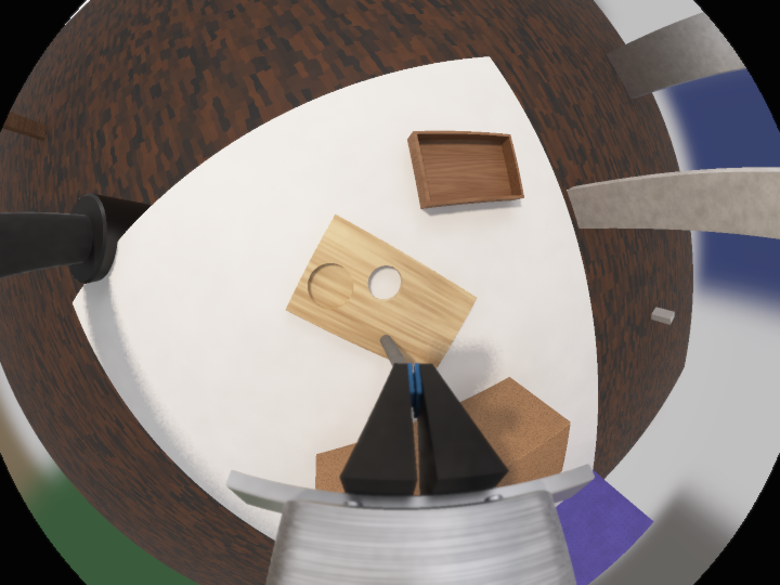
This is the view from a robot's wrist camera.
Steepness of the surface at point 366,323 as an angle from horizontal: 0°
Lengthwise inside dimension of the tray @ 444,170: 9.2 cm
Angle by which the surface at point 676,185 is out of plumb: 0°
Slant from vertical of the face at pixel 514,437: 0°
